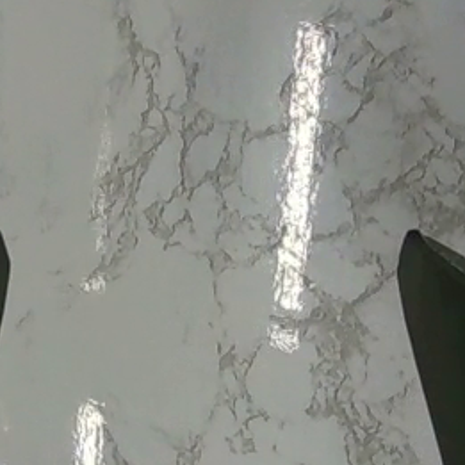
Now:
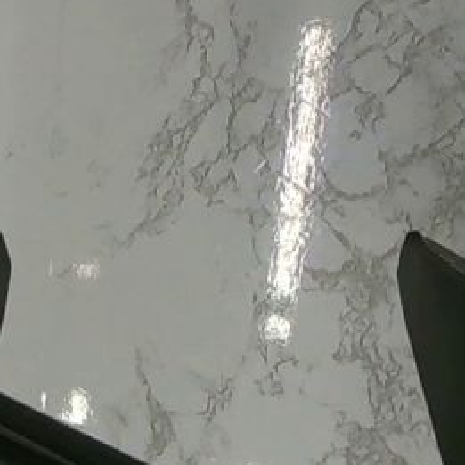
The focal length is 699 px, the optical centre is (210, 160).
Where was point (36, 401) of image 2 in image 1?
[1, 460]
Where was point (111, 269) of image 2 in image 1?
[68, 318]
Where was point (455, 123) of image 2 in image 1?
[424, 154]
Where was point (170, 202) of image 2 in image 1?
[124, 245]
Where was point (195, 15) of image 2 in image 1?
[139, 41]
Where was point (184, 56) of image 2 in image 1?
[130, 87]
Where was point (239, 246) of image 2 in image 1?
[200, 292]
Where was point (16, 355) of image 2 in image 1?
out of view
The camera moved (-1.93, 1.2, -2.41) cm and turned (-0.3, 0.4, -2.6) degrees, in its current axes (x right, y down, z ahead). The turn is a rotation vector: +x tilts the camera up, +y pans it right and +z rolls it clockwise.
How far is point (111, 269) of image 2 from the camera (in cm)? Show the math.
In image 1: (68, 318)
Lens distortion: small
Corrected for the turn = (68, 318) rotated by (0.3, -0.4, 2.6) degrees = (56, 308)
Parallax in x = 56 - 111 = -55 px
Pixels from centre = 56 - 210 = -154 px
Depth = (focal length * move right - pixels from centre * move ahead) / parallax = (699 * (-1.93) - (-154) * (-2.41)) / (-55) = (-1349.07 - 371.14) / (-55) = -1720.21 / (-55) = 31.3 cm
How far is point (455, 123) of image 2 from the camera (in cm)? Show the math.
In image 1: (424, 154)
Lens distortion: small
Corrected for the turn = (424, 154) rotated by (0.3, -0.4, 2.6) degrees = (419, 160)
Parallax in y = 160 - 123 = 37 px
Pixels from centre = 160 - 160 = 0 px
Depth = (focal length * move down - pixels from centre * move ahead) / parallax = (699 * 1.2 - 0 * (-2.41)) / 37 = (838.8 - 0) / 37 = 838.8 / 37 = 22.7 cm
